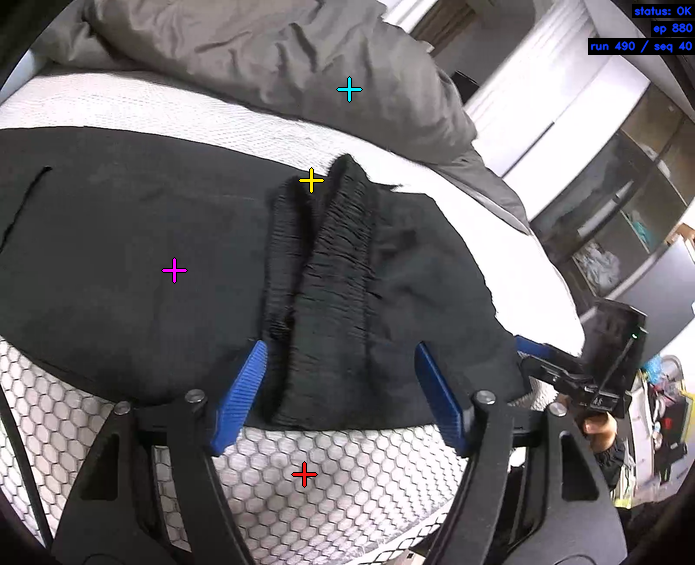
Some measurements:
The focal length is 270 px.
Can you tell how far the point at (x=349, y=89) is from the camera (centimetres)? 41.8 cm
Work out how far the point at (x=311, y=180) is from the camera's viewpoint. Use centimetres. 28.6 cm
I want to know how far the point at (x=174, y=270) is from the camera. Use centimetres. 16.2 cm
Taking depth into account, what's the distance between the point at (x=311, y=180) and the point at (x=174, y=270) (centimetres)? 18.2 cm
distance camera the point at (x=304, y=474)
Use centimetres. 14.6 cm
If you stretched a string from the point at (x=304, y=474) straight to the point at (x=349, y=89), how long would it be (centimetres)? 56.2 cm
